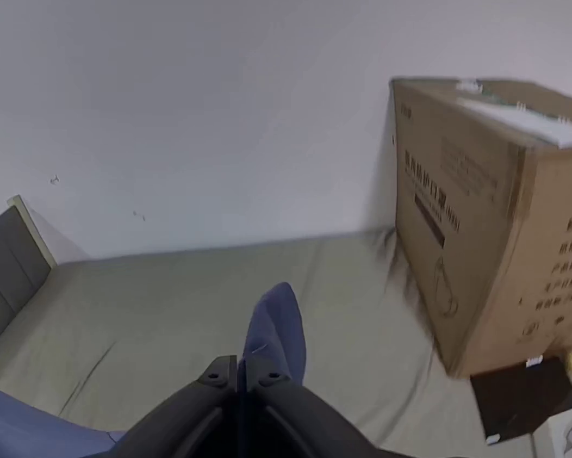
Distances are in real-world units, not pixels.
Between the point at (4, 84) and the point at (199, 411), the distance is 1381 mm.
Between the point at (333, 19) and the point at (287, 134), the distance is 369 mm.
Between the point at (331, 199) and the point at (20, 30), the distance is 1278 mm.
